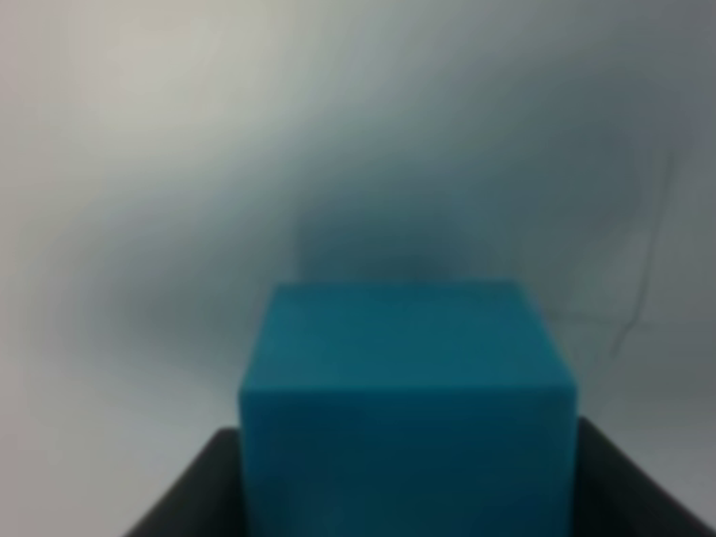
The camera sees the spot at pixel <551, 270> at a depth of 16 centimetres.
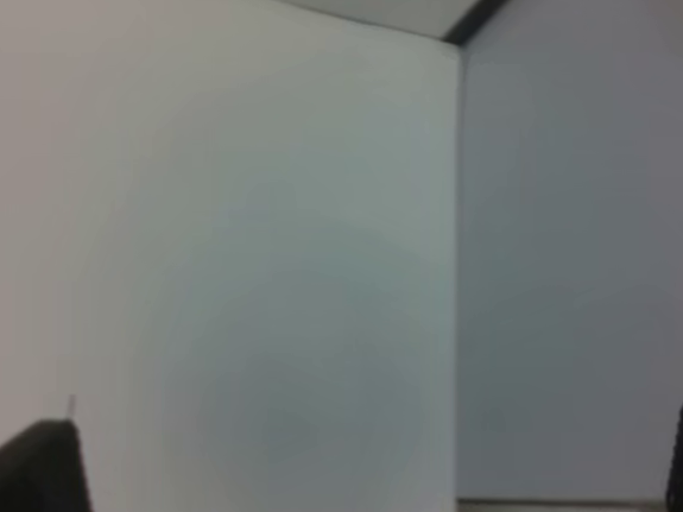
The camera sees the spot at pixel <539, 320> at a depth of 51 centimetres.
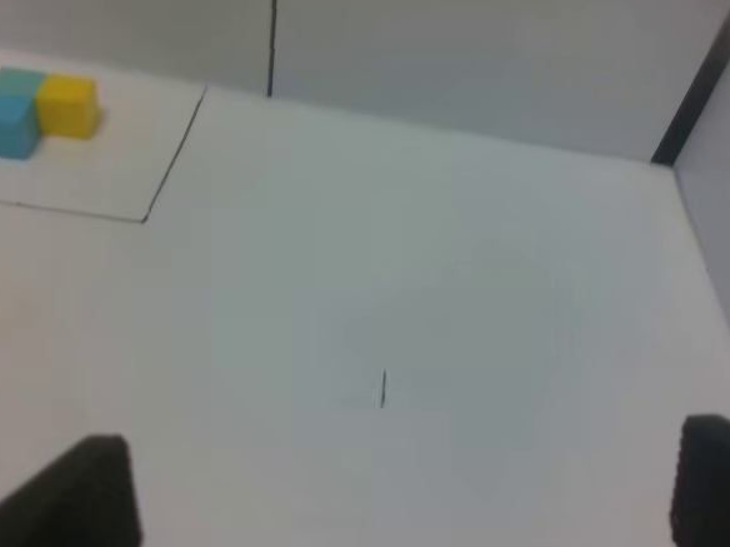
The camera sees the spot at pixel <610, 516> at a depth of 47 centimetres.
